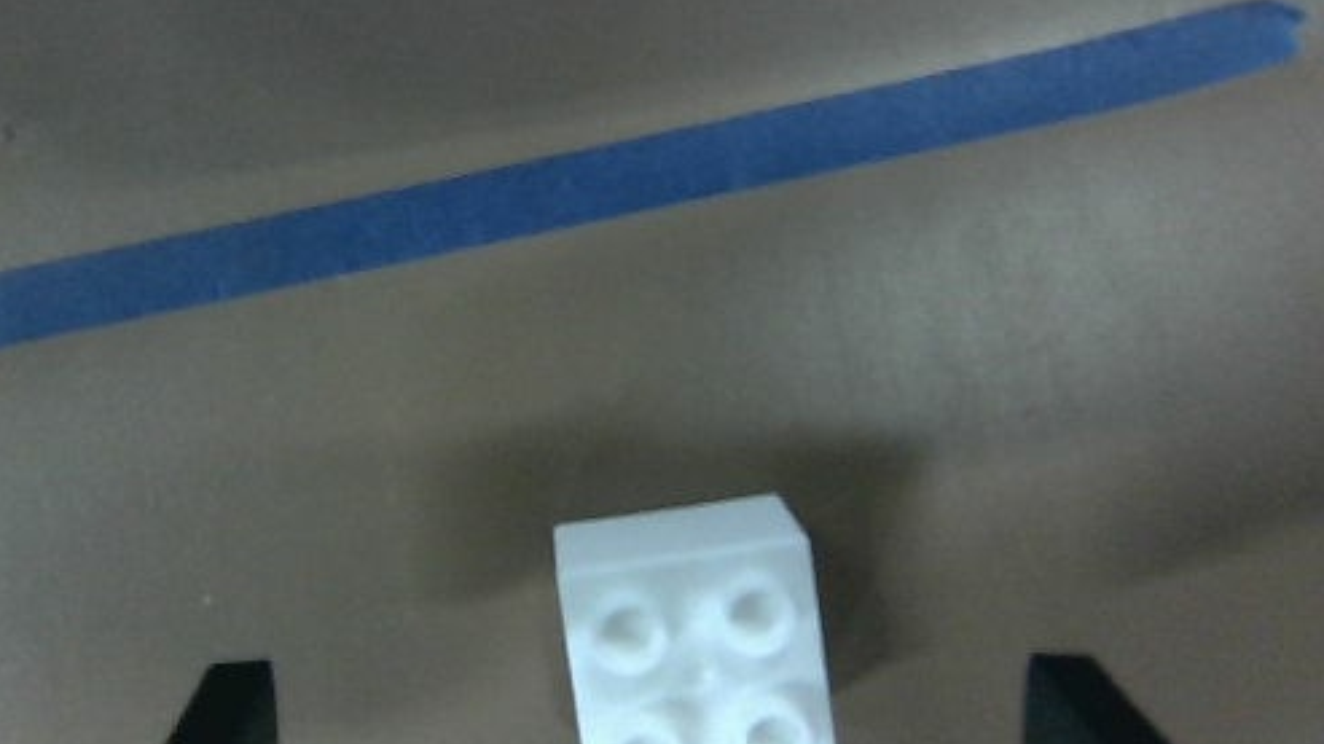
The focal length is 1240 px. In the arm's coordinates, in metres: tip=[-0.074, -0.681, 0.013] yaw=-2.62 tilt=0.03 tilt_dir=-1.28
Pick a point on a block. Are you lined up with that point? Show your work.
Block: at (694, 683)
Going straight down, the gripper lands at: (656, 678)
Gap right in the image ≈ 0.005 m
Gap up in the image ≈ 0.002 m
Image right, in the arm's axes = (cos(yaw), sin(yaw)) = (cos(-2.62), sin(-2.62)) = (-0.867, -0.498)
Image up, in the arm's axes = (-sin(yaw), cos(yaw)) = (0.498, -0.867)
Move = gap right × image right + gap up × image up = 0.005 × (-0.867, -0.498) + 0.002 × (0.498, -0.867) = (-0.003, -0.004) m
Target = tip + move = (-0.074, -0.681) + (-0.003, -0.004) = (-0.077, -0.685) m
Length of the move = √((-0.003)² + (-0.004)²) = 0.005 m
Lined up (within 0.02 m)? 0.005 < 0.02, so yes
